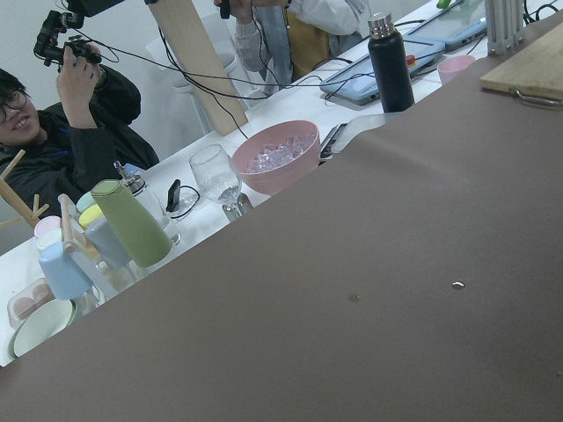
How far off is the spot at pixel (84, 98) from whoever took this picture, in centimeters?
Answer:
107.6 centimeters
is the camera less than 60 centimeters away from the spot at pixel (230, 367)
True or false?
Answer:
True
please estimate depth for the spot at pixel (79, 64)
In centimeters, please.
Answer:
104.4 centimeters
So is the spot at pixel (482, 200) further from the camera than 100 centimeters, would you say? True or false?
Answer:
False
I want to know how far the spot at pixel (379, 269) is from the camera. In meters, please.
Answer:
0.482 meters
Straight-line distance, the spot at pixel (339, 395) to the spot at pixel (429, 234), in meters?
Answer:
0.222 meters
